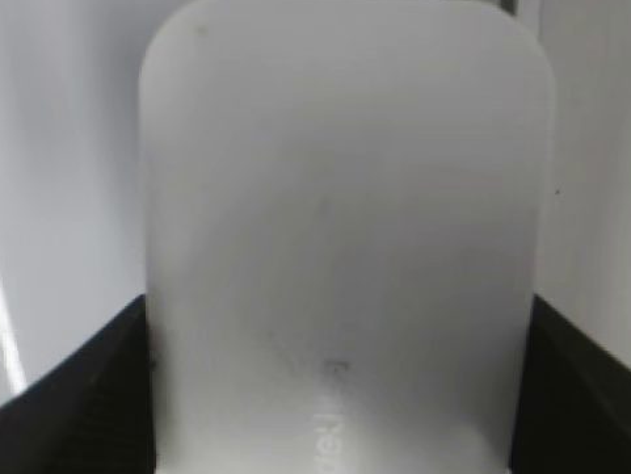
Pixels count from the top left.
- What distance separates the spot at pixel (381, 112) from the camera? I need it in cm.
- 9.6 centimetres
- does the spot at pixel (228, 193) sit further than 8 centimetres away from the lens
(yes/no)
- Yes
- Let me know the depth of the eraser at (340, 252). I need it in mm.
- 102 millimetres
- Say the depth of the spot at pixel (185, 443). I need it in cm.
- 11.3 centimetres
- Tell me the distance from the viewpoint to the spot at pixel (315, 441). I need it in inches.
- 4.4 inches
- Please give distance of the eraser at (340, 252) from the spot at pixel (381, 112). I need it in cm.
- 2.3 centimetres
